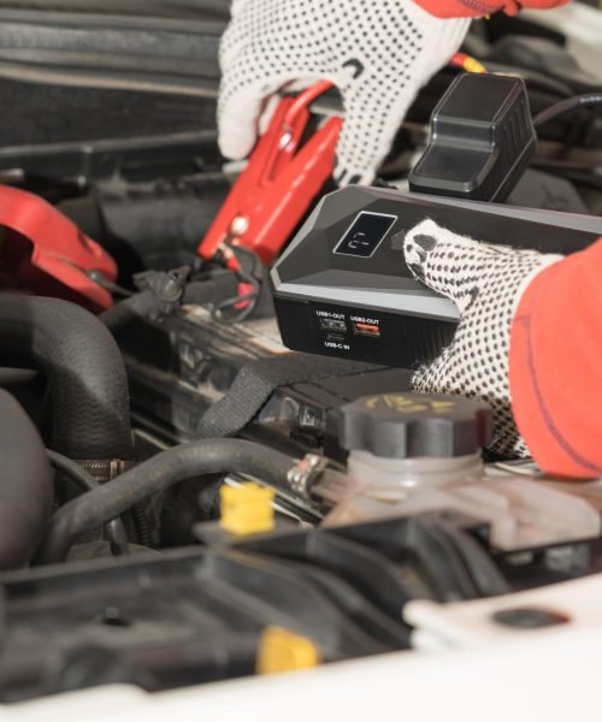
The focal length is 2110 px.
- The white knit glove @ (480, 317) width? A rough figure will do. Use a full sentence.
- To grasp the white knit glove @ (480, 317), the gripper must open about 10 cm.
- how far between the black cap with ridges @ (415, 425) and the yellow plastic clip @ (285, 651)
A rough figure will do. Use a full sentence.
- The distance separating the black cap with ridges @ (415, 425) and the yellow plastic clip @ (285, 651) is roughly 18 cm.
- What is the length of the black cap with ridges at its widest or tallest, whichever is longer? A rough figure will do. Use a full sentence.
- The real-world length of the black cap with ridges comes to approximately 7 cm.
